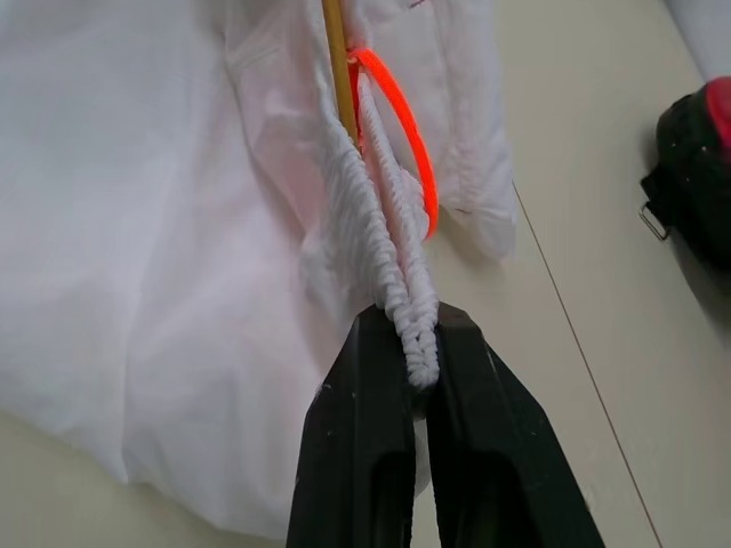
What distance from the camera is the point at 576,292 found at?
0.310 meters

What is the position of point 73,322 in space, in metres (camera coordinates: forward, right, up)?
(0.155, -0.101, -0.017)

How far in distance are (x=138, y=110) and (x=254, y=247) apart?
0.254ft

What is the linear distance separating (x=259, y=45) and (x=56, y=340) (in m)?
0.148

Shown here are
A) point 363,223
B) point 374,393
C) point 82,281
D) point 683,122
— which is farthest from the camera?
point 683,122

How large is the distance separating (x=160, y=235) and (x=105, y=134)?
0.156ft

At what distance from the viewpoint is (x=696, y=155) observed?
358 mm

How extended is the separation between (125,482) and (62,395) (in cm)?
3.7

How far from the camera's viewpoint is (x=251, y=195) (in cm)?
19.3

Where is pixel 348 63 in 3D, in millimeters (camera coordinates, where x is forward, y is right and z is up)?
(113, -3, 53)

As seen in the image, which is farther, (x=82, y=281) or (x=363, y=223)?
(x=82, y=281)

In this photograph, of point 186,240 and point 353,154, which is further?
point 186,240

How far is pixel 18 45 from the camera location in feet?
0.570

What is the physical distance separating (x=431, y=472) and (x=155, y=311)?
132 mm

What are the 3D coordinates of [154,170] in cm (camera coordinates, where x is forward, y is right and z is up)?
(18.7, -8.7, 4.3)

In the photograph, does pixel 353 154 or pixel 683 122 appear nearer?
pixel 353 154

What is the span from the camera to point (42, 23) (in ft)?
0.592

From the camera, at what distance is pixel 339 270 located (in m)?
0.096

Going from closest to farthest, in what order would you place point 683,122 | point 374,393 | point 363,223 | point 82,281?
1. point 374,393
2. point 363,223
3. point 82,281
4. point 683,122

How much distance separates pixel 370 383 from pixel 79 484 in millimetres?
141

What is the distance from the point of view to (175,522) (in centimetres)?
15.6

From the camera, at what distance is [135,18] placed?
0.200 meters

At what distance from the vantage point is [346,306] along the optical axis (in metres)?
0.095
